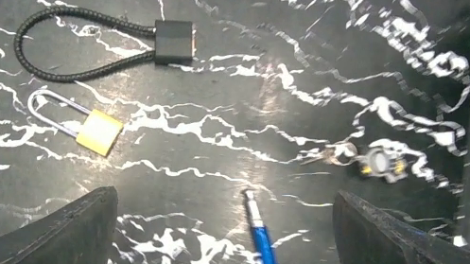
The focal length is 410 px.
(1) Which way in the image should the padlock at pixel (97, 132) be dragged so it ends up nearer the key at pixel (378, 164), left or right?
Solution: right
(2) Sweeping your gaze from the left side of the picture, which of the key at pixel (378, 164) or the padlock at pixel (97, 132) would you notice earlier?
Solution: the padlock
